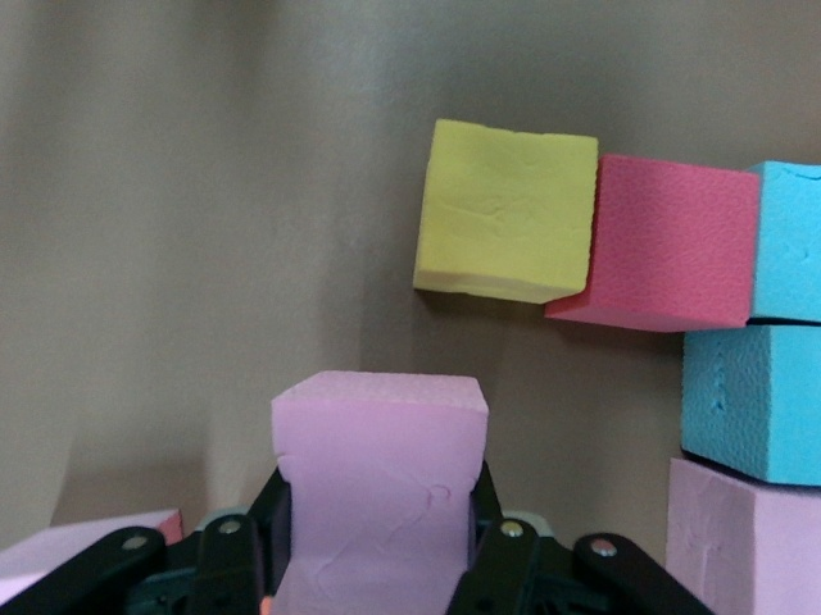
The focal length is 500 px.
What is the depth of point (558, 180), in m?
0.188
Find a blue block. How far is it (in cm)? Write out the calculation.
Pixel: (751, 417)
Edge pixels: (751, 327), (751, 475)
Span in the image = 475 - 327 = 148 px
True span ≈ 5.8 cm
Depth = focal length · true span / span in the image = 500 · 5.8 / 148 = 19.6 cm
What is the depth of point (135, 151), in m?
0.244
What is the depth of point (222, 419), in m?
0.237
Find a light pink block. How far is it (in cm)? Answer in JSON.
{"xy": [742, 538], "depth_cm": 18.8}
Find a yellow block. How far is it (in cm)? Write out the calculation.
Pixel: (506, 224)
Edge pixels: (424, 203), (591, 223)
Span in the image = √((591 - 424)² + (223 - 203)²) = 168 px
True span ≈ 6.3 cm
Depth = focal length · true span / span in the image = 500 · 6.3 / 168 = 18.8 cm
